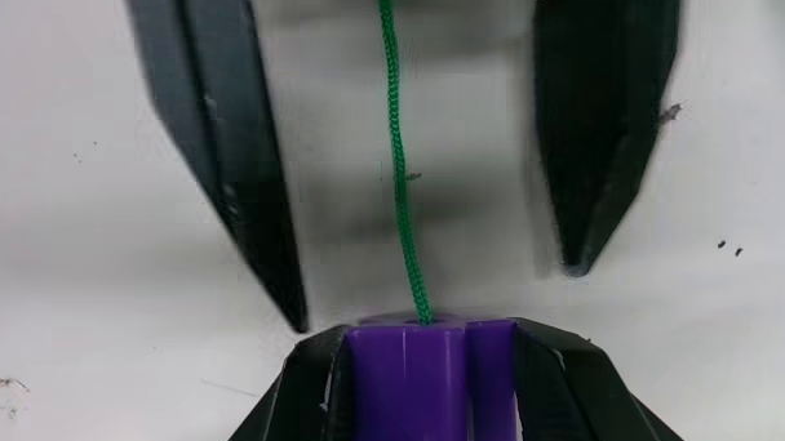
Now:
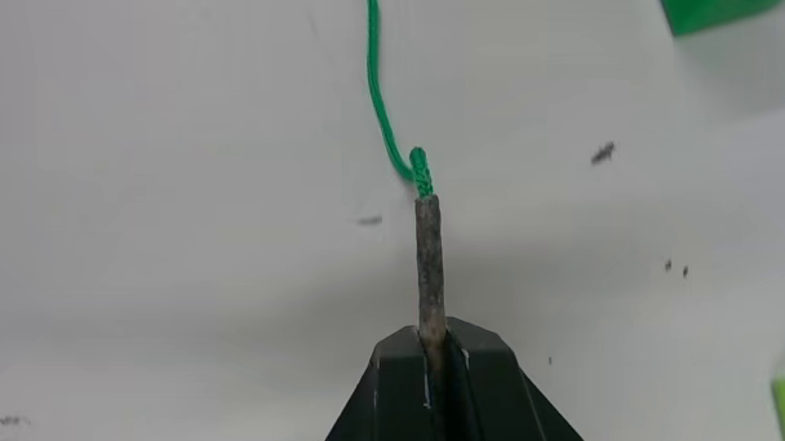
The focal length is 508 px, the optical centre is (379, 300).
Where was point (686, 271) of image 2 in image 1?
[739, 252]
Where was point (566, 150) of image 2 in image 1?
hidden
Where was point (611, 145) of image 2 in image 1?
[678, 106]
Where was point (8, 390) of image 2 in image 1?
out of view
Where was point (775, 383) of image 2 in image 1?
out of view
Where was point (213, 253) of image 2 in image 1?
hidden
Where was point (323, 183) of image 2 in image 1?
[354, 131]
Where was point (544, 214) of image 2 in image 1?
hidden
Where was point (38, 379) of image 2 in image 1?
[29, 338]
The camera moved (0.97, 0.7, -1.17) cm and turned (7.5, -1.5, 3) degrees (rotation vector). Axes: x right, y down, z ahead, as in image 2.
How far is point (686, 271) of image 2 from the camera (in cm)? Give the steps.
Match in image 1: (739, 252)
Lens distortion: small
Without the rotation = (739, 252) rotated by (-7.5, 1.5, -3) degrees = (756, 299)
Shift in x = 756 - 686 = 70 px
Pixels from centre = 756 - 379 = 377 px
Depth = (focal length × move right - pixels from centre × move ahead) / shift = (508 × 0.97 - 377 × (-1.17)) / 70 = (492.76 - (-441.09)) / 70 = 933.85 / 70 = 13.3 cm
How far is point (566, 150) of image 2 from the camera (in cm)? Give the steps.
Match in image 1: hidden, so can't triangulate
Depth ≈ 12.7 cm
